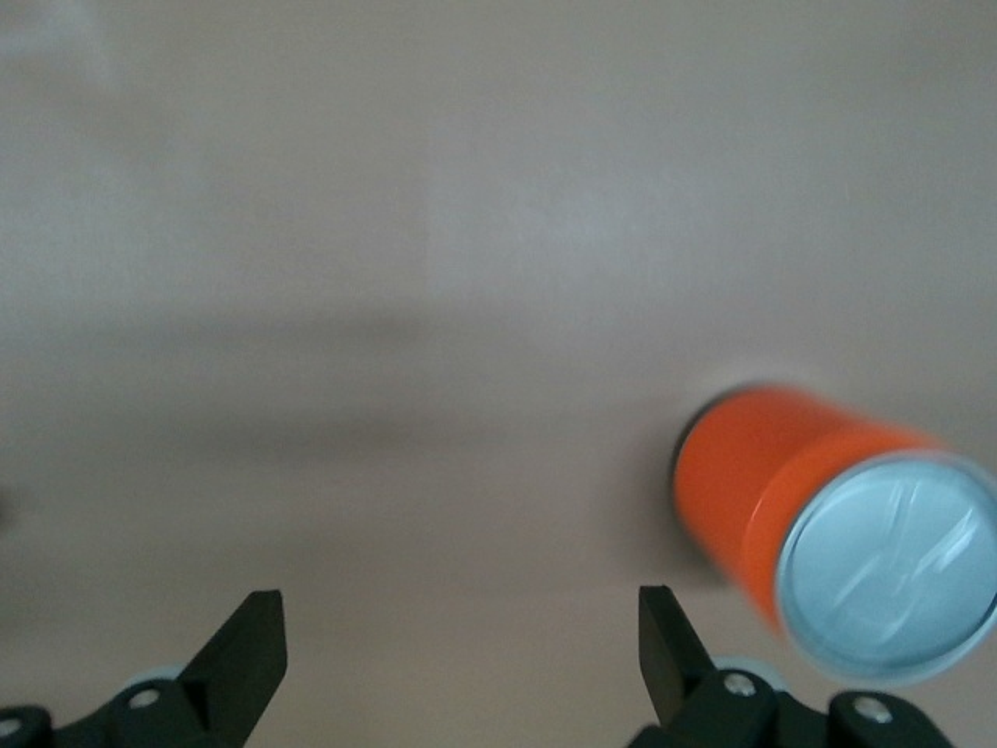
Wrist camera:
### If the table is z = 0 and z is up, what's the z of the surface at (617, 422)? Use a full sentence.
The surface at (617, 422) is 0.0 centimetres above the table.

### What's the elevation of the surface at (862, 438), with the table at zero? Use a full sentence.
Relative to the table, the height of the surface at (862, 438) is 17.2 centimetres.

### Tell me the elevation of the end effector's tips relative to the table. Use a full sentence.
To bring its tips level with the table, the hand must descend 42.3 centimetres.

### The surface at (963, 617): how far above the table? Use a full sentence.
Relative to the table, the height of the surface at (963, 617) is 20.5 centimetres.

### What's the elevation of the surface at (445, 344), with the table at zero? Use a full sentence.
The surface at (445, 344) is 0.0 centimetres above the table.

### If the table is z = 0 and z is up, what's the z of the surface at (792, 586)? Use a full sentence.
Measured up from the table, the surface at (792, 586) is at 20.4 centimetres.

